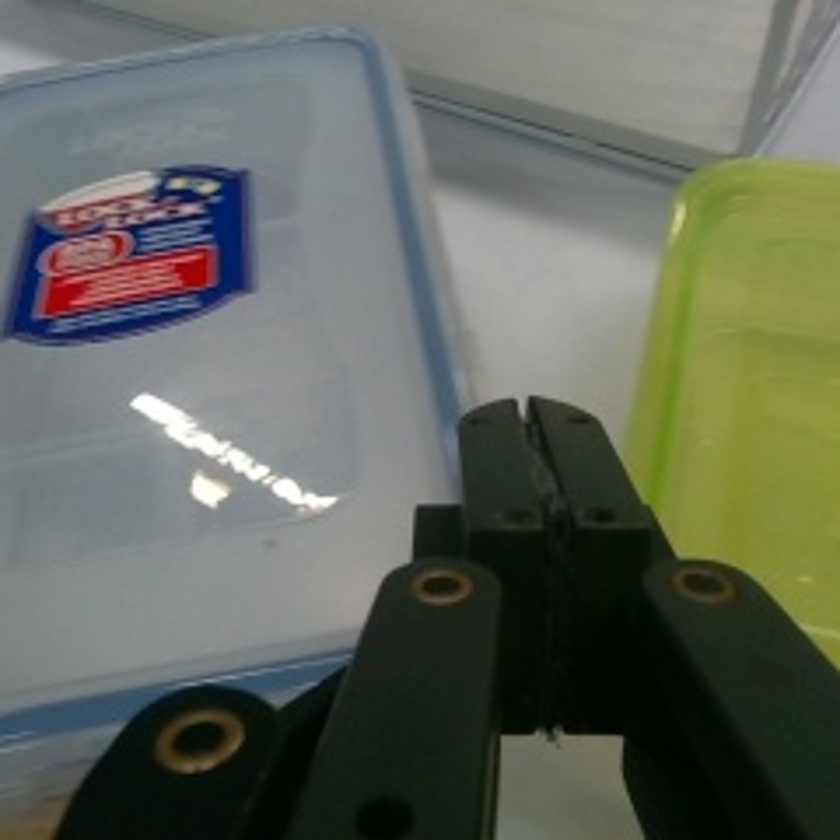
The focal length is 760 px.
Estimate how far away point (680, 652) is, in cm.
6.2
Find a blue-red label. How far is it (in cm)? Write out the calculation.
Location: (134, 253)
Edges: (17, 270), (246, 239)
Span in the image = sqrt((246 - 17)^2 + (270 - 239)^2) = 231 px
Actual span ≈ 5.0 cm
Depth = focal length * actual span / span in the image = 760 * 5.0 / 231 = 16.5 cm
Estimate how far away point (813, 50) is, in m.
0.306
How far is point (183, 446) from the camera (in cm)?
13.2
